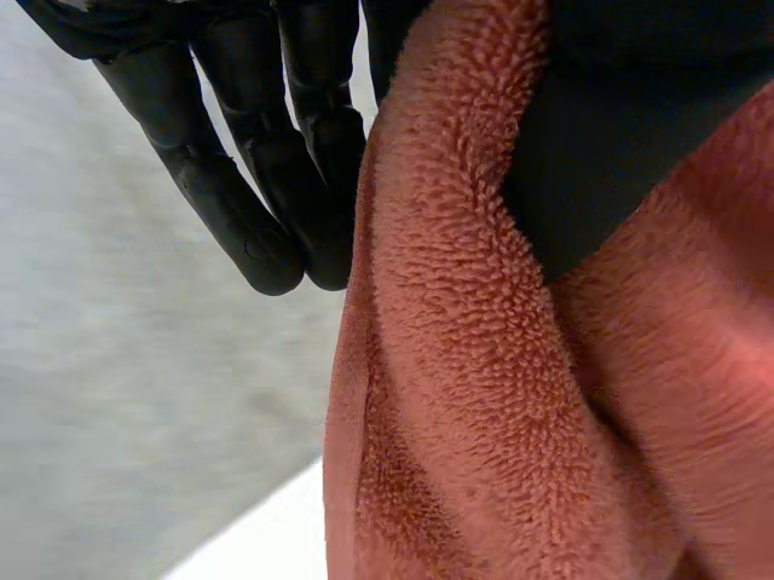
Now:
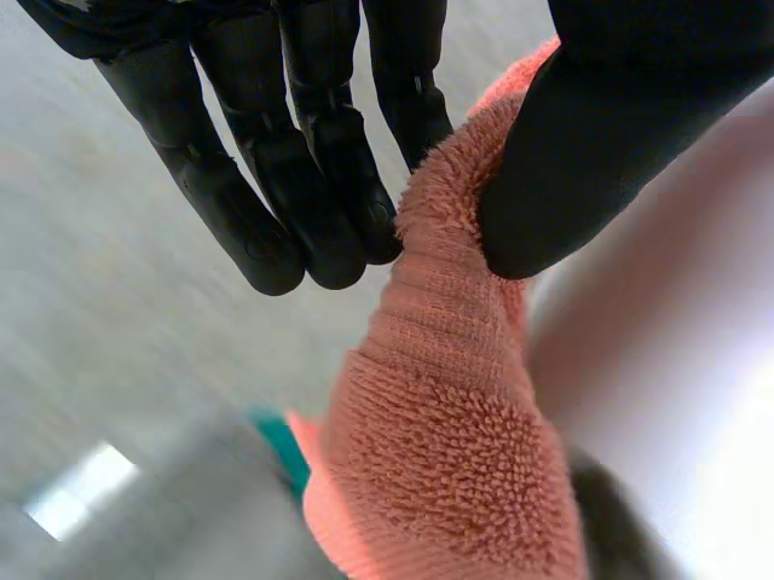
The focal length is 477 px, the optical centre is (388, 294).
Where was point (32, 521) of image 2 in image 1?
out of view
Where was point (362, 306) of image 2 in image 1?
[140, 495]
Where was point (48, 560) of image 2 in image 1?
out of view
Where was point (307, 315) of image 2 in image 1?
[69, 504]
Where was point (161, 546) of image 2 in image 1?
out of view
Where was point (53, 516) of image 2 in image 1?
out of view
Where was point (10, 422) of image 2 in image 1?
out of view
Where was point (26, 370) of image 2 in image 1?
out of view
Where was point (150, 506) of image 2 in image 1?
out of view
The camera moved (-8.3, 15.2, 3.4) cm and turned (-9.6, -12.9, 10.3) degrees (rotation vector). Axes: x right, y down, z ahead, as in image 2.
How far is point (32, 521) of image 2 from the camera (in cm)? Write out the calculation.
Same point in image 1: out of view, so can't triangulate
Estimated depth ≈ 47.9 cm
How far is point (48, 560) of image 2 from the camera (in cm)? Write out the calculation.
Same point in image 1: out of view, so can't triangulate
Estimated depth ≈ 20.5 cm
